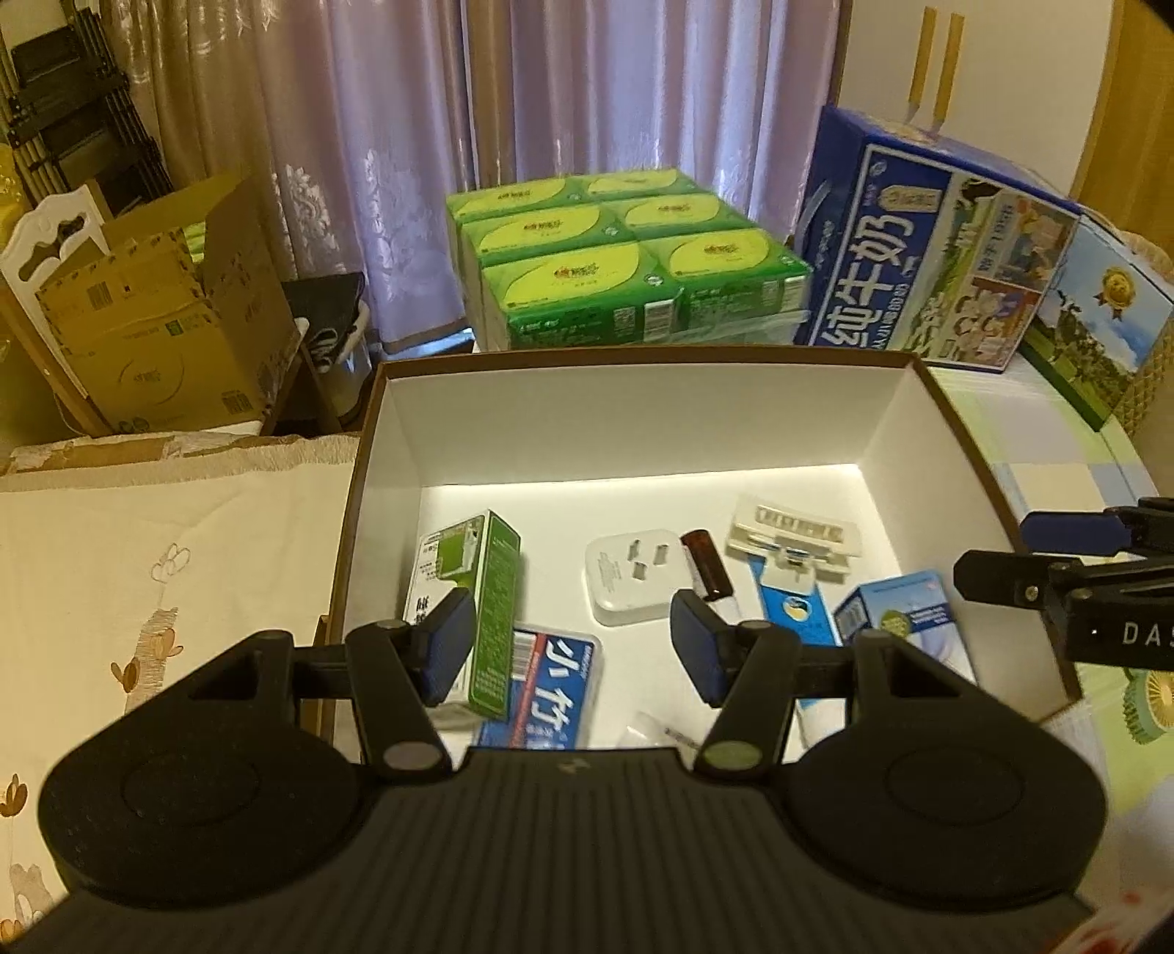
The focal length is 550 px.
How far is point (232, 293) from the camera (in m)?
0.763
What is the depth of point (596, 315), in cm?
36.8
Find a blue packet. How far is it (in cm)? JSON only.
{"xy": [551, 676], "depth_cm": 26.6}
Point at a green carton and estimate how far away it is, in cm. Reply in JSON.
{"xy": [492, 610], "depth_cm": 27.0}
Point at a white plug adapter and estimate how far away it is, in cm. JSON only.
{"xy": [632, 580], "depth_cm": 30.7}
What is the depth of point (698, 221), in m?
0.454
